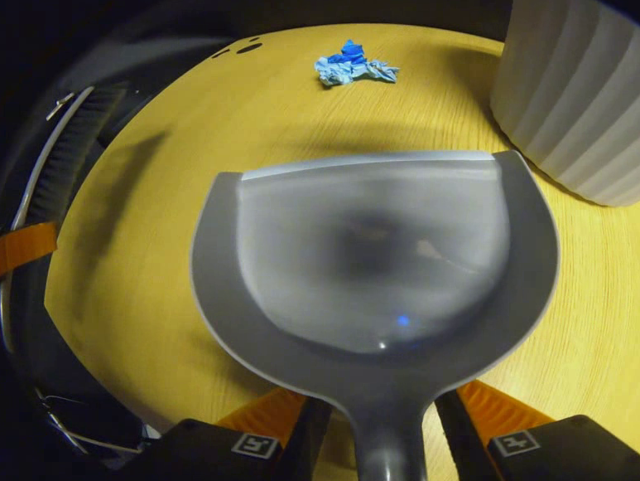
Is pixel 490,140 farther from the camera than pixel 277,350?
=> yes
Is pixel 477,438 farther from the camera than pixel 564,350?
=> no
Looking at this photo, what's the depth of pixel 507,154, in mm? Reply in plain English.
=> 128 mm.
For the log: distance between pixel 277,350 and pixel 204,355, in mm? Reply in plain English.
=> I'd say 64 mm.
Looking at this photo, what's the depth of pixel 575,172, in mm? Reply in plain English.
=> Its depth is about 105 mm.
